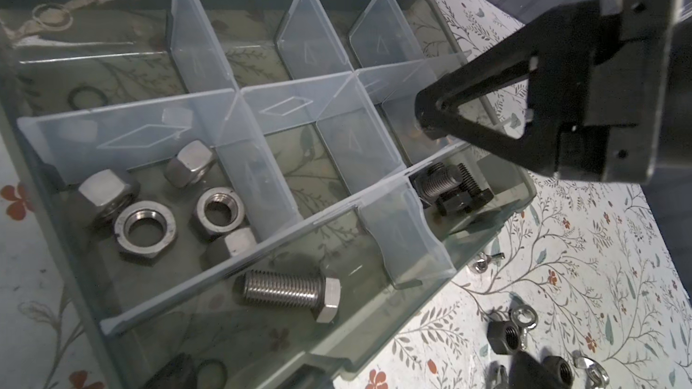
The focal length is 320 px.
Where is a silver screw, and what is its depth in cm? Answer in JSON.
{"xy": [291, 291], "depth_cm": 16.2}
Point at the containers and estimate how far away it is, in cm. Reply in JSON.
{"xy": [202, 55], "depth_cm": 15.4}
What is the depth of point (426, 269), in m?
0.189
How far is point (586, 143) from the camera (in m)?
0.117
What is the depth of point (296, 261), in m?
0.189
